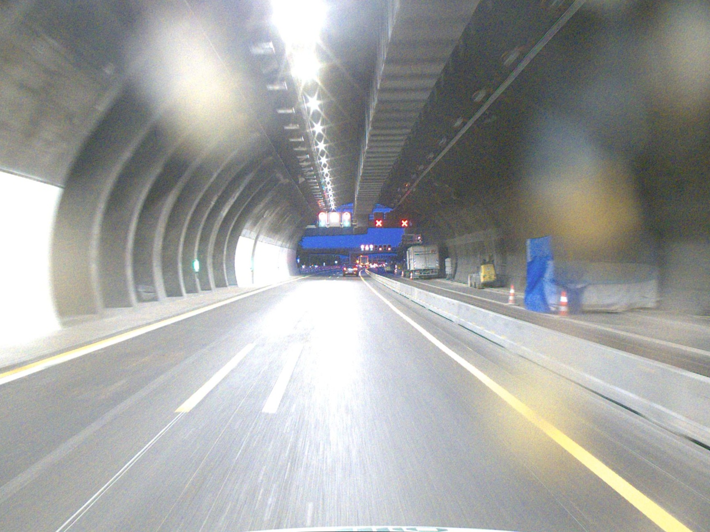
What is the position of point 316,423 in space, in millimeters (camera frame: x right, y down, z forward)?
(-373, 1440, 6876)

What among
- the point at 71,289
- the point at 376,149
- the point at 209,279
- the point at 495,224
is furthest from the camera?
the point at 495,224

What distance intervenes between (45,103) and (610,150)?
17.9 m

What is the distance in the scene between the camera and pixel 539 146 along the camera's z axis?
29.0 metres

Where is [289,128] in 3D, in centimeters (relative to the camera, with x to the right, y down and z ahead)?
(-272, -545, 2978)

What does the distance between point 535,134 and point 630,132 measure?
653 centimetres

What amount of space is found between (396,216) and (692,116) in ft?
188

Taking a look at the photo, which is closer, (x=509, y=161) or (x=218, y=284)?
(x=509, y=161)

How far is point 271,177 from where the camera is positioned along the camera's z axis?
39.3 m

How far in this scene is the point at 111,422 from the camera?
22.1 ft

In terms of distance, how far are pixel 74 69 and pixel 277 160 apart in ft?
76.0

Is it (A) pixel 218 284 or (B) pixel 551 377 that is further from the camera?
(A) pixel 218 284

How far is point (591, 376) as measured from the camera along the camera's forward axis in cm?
890

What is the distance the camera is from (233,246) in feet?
142

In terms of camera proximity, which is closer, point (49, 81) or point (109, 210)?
point (49, 81)

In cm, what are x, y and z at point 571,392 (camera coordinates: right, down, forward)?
(261, 146, 866)

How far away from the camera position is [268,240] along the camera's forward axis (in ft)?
192

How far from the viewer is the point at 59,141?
1449 cm

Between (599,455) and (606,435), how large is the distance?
690 mm

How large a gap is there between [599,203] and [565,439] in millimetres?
23238

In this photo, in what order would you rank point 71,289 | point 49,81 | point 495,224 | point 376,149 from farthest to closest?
1. point 495,224
2. point 376,149
3. point 71,289
4. point 49,81

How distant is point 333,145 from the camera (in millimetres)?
39643

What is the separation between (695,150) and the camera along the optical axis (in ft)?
63.7
